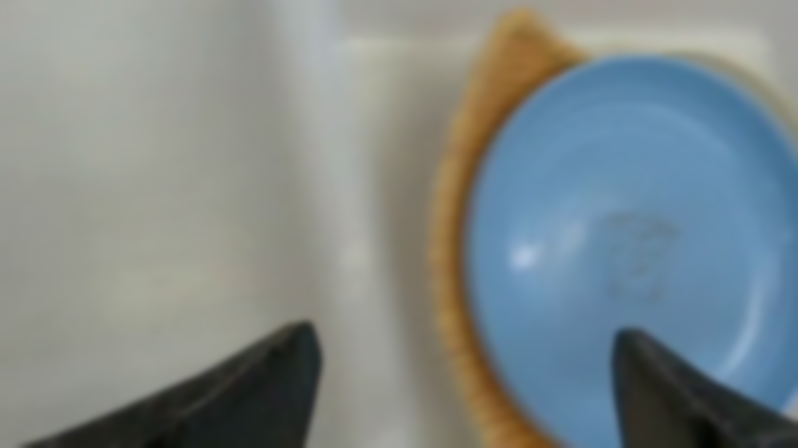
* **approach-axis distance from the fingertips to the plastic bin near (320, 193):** 7.7 centimetres
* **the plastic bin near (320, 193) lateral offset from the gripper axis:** 5.0 centimetres left
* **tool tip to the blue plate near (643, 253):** 17.6 centimetres
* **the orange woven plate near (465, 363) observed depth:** 26.3 centimetres
